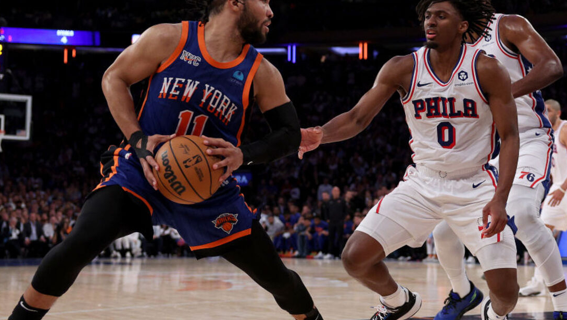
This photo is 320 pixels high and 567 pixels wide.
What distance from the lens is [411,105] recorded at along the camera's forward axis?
14.3ft

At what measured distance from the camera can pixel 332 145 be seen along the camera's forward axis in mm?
24215

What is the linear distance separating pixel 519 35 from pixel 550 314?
258 cm

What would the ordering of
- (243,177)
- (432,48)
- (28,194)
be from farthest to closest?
1. (243,177)
2. (28,194)
3. (432,48)

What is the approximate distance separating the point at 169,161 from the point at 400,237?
163 cm

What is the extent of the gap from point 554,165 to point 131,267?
777 cm

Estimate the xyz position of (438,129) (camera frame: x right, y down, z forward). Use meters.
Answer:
(0.89, -0.18, 4.27)

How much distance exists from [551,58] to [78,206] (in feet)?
58.5

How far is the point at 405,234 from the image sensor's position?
4.30 m

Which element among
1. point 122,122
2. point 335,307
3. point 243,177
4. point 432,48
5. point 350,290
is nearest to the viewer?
point 122,122

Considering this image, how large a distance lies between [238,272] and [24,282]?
3.46 m

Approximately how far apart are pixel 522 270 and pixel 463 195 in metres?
9.02

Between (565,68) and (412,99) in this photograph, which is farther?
(565,68)

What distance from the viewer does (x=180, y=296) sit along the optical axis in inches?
302

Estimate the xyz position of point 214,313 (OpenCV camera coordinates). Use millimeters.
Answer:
(-581, 1296, 6238)

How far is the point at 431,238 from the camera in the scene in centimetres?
1591

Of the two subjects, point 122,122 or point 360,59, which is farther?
point 360,59

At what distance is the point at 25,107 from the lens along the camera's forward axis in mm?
15482

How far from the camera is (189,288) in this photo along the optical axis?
340 inches

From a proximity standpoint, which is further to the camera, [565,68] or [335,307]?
[565,68]

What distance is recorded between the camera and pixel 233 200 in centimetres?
363

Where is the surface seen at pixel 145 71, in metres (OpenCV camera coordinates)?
(-0.67, -0.42, 3.54)

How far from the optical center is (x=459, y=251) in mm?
4908
